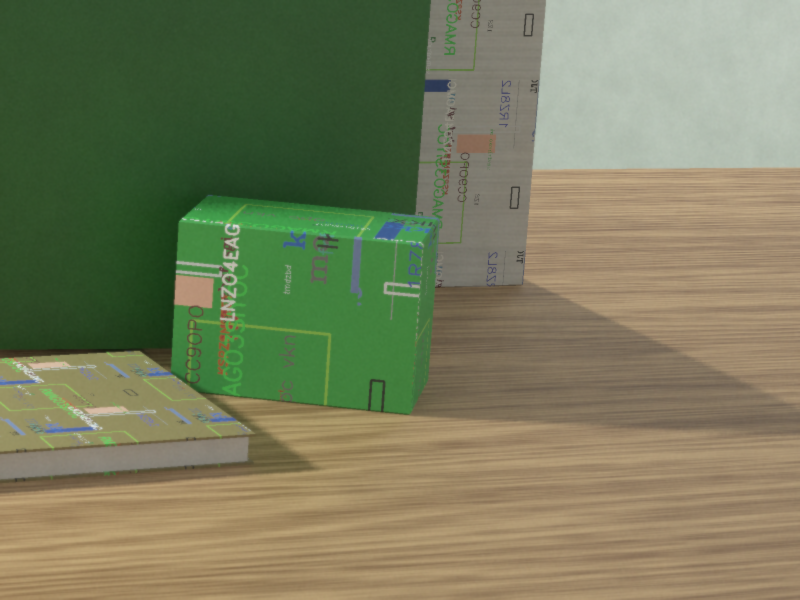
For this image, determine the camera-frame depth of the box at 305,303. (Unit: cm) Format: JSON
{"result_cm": 110.5}
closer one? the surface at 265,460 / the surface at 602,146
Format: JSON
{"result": "surface at 265,460"}
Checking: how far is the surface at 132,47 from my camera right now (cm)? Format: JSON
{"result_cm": 114.0}
